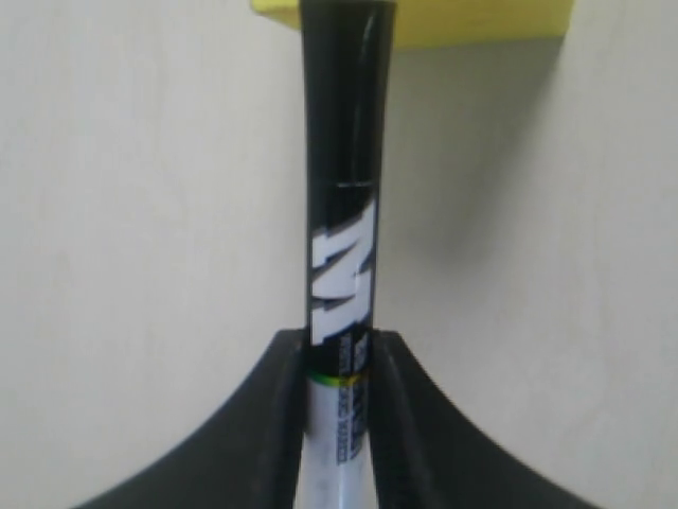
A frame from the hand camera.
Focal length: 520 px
(1) Which has the lower depth value, the marker near column 341, row 212 or the cube near column 478, row 20? Answer in a sentence.
Solution: Of the marker near column 341, row 212 and the cube near column 478, row 20, the lower depth value goes to the marker.
(2) How far does the camera sit from the surface at column 160, row 74, in centimetres? Answer in a sentence.
Solution: The surface at column 160, row 74 sits 18.3 cm from the camera.
(3) Which is the more faraway one, the surface at column 249, row 269 or the surface at column 23, row 176? Answer in a sentence.
Solution: As for the surface at column 249, row 269 and the surface at column 23, row 176, the farther away is the surface at column 23, row 176.
